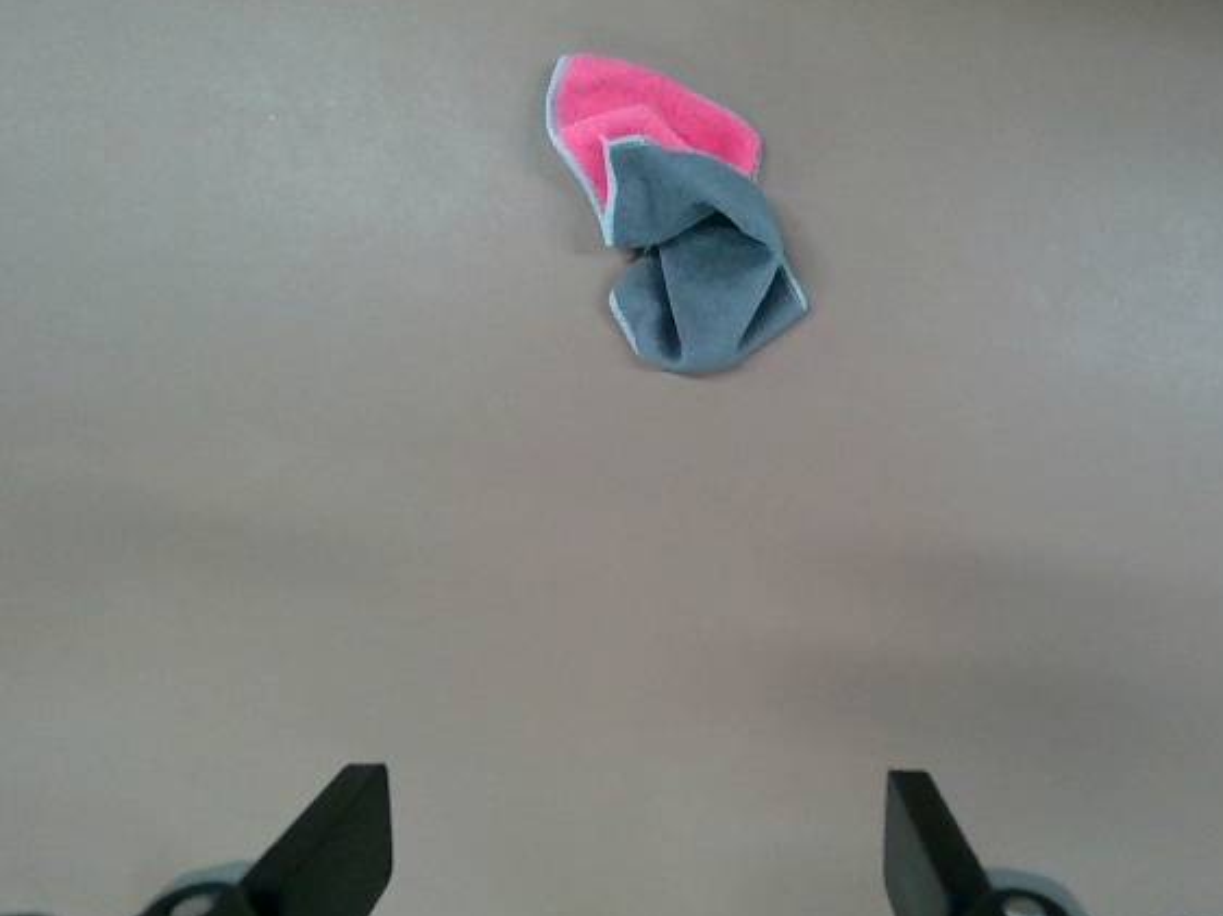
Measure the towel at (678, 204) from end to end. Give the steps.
True size ≈ 19.4 cm
Opposite edges: (629, 64), (734, 364)
Size in the image = √((734 − 629)² + (364 − 64)²) = 318 px
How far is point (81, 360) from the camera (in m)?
0.557
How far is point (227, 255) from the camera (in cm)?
54.4
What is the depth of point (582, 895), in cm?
63.1
